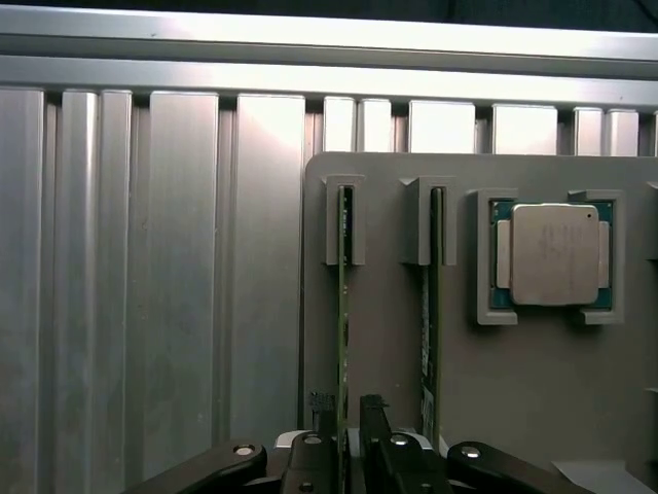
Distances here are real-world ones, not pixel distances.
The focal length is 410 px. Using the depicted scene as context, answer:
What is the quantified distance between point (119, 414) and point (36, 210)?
10.1cm

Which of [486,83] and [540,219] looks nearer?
[540,219]

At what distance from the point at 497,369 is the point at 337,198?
0.11 metres

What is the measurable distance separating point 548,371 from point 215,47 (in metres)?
0.21

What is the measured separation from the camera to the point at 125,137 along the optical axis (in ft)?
0.61

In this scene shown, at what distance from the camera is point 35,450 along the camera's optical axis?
18.4cm

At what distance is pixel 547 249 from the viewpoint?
0.17 metres

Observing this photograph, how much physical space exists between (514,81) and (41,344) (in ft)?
0.83

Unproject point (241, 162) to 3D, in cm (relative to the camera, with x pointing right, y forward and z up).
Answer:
(-4.0, 18.6, 4.1)

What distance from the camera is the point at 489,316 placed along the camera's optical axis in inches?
6.72

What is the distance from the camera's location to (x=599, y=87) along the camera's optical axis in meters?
0.19

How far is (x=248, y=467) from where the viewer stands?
0.310 feet

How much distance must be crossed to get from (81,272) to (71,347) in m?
0.04

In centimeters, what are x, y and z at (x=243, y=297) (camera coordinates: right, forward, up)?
(-3.9, 18.5, -2.1)

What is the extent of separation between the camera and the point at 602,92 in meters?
0.19

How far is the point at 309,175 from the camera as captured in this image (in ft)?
0.60

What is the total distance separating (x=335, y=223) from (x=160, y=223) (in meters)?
0.08

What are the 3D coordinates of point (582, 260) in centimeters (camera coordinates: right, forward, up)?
(10.7, 16.9, -0.4)

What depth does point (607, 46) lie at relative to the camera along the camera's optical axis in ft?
0.63

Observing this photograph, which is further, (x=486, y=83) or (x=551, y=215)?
(x=486, y=83)
